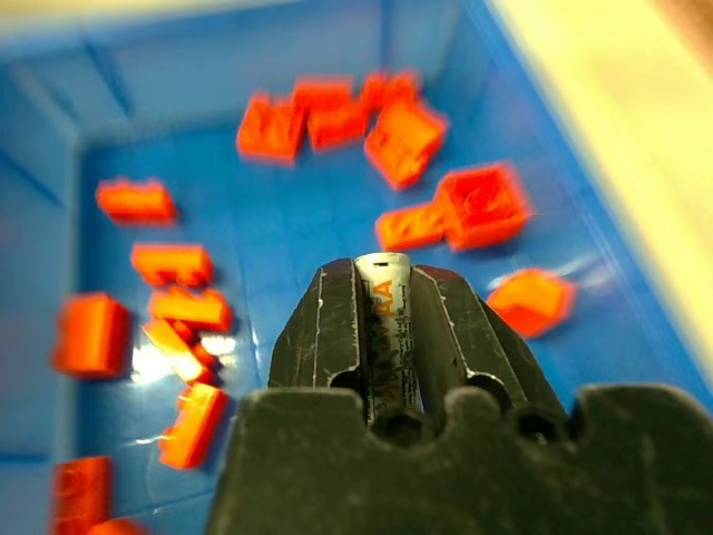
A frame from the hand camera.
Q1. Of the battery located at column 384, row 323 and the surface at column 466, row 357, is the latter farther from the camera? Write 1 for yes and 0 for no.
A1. 0

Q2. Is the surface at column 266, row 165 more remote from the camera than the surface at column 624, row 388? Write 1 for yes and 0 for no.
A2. 1

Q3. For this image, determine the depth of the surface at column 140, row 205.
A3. It's 22 cm away.

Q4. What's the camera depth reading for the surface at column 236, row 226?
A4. Its depth is about 23 cm.

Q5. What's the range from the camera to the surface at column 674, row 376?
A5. The camera is 13 cm from the surface at column 674, row 376.

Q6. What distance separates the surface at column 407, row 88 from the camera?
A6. Depth: 25 cm.

